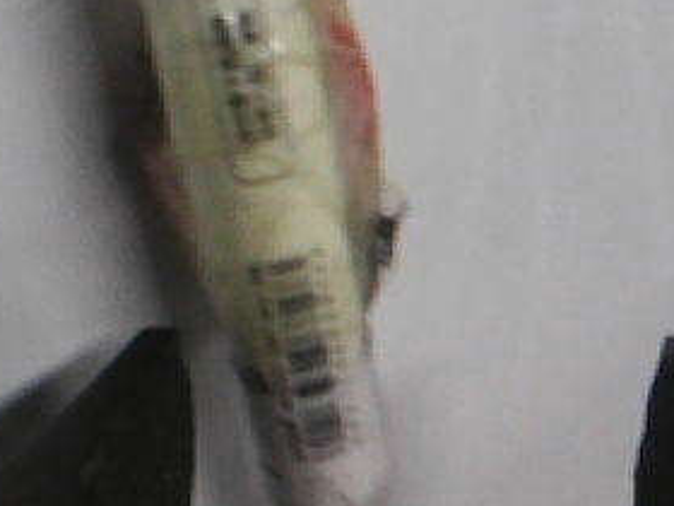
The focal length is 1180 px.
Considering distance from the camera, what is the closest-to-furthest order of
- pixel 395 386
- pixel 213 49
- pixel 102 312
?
pixel 213 49 → pixel 102 312 → pixel 395 386

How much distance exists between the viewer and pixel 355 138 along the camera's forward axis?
0.13 m

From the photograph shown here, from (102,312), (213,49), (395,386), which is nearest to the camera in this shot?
(213,49)

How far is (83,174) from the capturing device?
13.1cm

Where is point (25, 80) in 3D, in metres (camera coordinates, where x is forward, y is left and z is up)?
(0.124, 0.032, 0.018)

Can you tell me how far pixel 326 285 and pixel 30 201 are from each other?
33 millimetres

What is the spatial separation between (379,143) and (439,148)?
0.01m

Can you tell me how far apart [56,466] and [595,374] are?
11.7 cm

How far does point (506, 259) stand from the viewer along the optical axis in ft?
0.56

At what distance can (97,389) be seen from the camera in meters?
0.10

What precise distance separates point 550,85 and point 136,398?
90 millimetres

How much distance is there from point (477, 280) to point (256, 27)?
7.0 centimetres

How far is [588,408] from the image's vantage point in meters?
0.19

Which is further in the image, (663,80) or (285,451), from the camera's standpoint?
(663,80)

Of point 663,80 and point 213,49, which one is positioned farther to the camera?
point 663,80

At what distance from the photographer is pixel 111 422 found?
9.5cm

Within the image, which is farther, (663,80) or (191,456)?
(663,80)

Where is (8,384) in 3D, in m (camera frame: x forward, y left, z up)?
(0.133, 0.034, -0.013)

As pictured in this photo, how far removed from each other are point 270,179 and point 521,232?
0.220ft

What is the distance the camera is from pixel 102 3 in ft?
0.41

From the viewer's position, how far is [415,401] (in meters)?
0.17

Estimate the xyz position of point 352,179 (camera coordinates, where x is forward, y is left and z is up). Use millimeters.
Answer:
(126, -2, 8)

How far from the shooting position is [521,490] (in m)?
0.19
